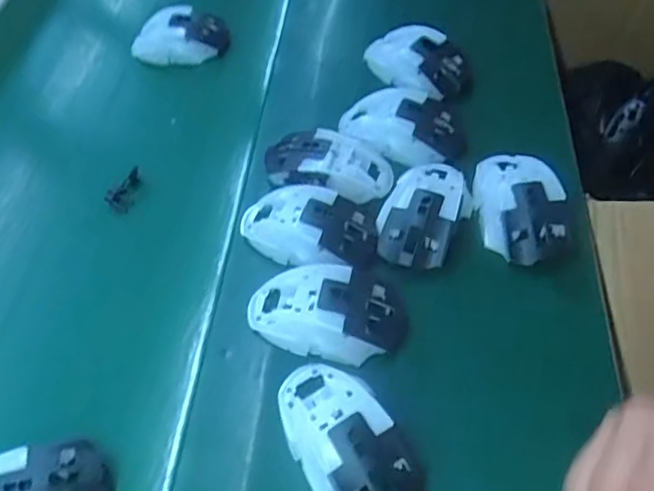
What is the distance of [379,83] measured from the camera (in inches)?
24.41

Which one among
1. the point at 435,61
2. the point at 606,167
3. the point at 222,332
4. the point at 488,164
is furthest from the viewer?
the point at 606,167

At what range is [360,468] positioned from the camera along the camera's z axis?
0.35m

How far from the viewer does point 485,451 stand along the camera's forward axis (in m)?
0.39

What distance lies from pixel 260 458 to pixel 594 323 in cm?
26.8

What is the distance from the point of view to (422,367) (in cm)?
42.1

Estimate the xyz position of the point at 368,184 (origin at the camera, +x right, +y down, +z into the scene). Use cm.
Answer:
(3.7, -5.3, 49.9)

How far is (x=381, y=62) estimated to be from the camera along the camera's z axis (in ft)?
1.98

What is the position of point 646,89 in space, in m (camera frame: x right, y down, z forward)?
(0.419, -0.204, 0.741)

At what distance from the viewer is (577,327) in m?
0.43

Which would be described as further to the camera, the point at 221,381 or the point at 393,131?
the point at 393,131

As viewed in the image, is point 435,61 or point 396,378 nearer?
point 396,378

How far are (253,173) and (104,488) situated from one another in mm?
297

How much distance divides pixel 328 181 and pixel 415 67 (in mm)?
170

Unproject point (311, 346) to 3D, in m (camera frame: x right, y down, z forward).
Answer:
(-0.011, 0.073, 0.410)

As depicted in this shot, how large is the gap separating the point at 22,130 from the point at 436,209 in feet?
1.78

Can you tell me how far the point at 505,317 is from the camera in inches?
17.29

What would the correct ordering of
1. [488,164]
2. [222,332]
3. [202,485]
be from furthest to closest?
[488,164]
[222,332]
[202,485]

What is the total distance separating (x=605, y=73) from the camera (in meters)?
0.76

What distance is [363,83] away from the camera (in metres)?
0.64

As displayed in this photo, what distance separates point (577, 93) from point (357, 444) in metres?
0.61

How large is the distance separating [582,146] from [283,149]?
43.5 centimetres
